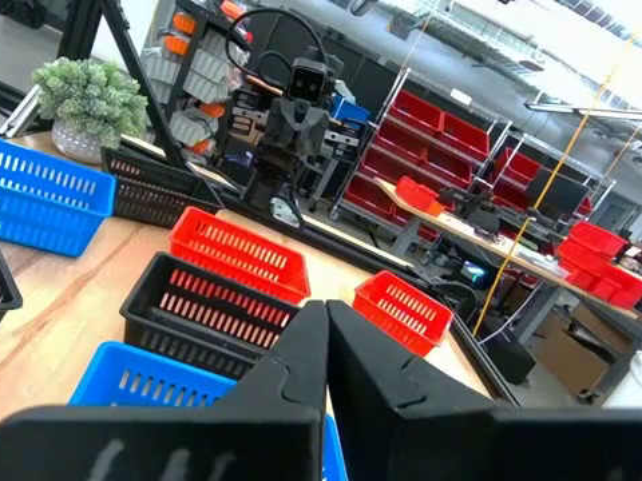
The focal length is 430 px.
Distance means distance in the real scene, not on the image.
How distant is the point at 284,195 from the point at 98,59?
357mm

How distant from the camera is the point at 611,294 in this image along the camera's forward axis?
2.836m

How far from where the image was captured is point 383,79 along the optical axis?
4468 millimetres

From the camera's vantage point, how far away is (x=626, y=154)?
15.189ft

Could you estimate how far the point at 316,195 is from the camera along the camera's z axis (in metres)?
4.579

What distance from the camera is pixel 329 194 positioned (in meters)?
4.684

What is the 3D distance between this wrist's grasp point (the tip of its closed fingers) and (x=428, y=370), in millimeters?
42

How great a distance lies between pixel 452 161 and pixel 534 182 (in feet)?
2.655

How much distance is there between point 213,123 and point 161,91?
0.362 m

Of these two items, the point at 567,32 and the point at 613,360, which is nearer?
the point at 613,360

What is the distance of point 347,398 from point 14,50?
405.7 centimetres

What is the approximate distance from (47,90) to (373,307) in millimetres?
498

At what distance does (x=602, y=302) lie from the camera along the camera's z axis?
9.322 feet

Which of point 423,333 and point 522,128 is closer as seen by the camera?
point 423,333

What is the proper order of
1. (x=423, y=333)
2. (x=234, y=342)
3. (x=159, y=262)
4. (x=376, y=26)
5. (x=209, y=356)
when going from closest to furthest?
1. (x=209, y=356)
2. (x=159, y=262)
3. (x=234, y=342)
4. (x=423, y=333)
5. (x=376, y=26)

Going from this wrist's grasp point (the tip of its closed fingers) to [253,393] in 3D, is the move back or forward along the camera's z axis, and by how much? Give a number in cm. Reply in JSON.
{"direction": "back", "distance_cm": 4.9}

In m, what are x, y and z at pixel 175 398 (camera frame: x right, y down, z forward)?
(-0.087, 0.095, 0.253)

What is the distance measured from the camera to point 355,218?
4.855 meters

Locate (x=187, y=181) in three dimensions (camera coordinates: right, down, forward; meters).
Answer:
(-0.197, -0.088, 0.631)

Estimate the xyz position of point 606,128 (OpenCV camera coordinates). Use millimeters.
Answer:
(2892, -1136, 4662)

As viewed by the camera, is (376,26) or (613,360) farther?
(376,26)

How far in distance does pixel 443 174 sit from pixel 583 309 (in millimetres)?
1792

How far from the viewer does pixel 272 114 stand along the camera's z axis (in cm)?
55.0

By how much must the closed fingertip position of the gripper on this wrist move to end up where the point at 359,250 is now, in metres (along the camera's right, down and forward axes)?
(0.069, 0.000, 0.723)

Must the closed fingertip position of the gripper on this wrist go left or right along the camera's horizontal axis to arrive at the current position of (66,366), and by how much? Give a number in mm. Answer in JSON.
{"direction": "left", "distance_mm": 174}

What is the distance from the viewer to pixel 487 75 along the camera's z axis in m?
4.675

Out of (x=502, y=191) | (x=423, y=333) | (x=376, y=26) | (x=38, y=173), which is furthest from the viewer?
(x=502, y=191)
